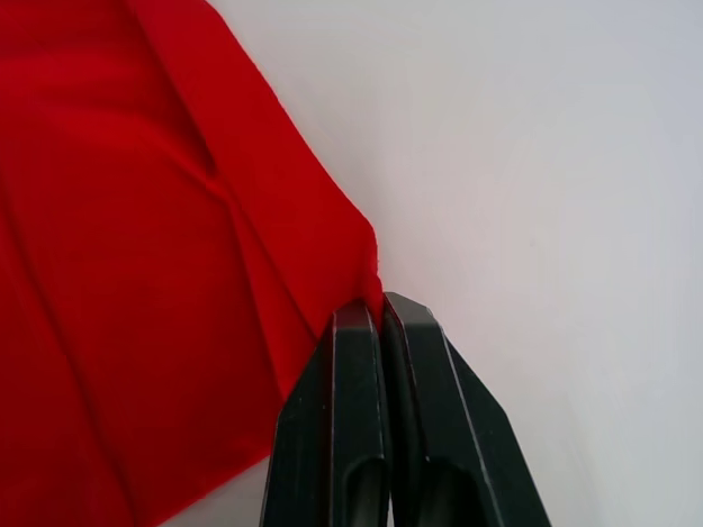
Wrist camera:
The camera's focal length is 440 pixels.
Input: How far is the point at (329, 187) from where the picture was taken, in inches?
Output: 4.7
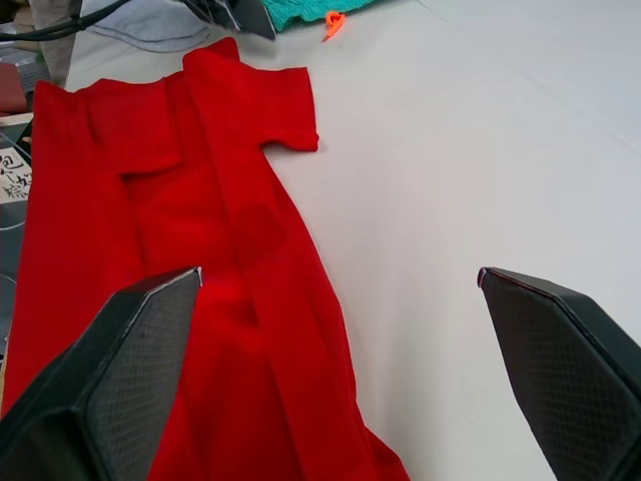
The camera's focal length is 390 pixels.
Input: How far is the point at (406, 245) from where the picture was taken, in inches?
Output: 8.2
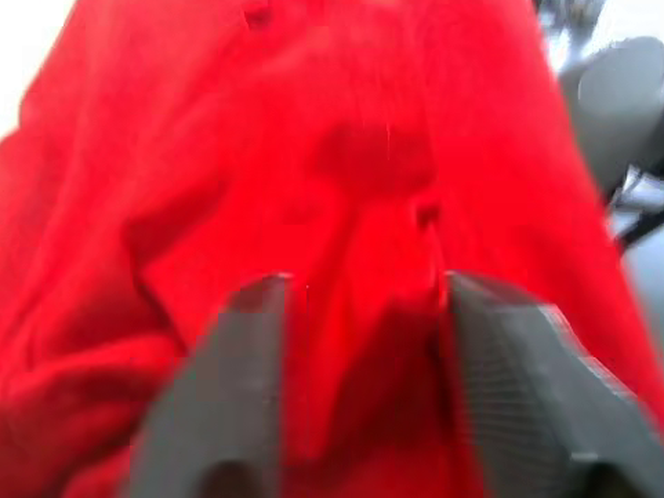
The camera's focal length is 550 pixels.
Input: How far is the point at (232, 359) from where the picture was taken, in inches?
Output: 2.7
